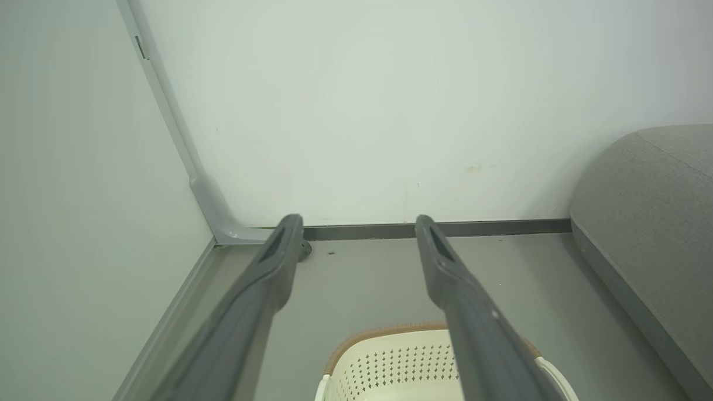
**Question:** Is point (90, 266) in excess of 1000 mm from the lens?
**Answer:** nope

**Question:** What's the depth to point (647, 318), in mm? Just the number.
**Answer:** 469

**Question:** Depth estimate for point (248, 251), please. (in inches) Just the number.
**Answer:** 30.6

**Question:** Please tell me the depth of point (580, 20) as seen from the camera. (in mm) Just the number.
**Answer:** 497

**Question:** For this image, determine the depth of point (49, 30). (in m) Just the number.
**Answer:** 0.351

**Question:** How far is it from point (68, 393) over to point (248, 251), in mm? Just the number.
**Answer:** 456

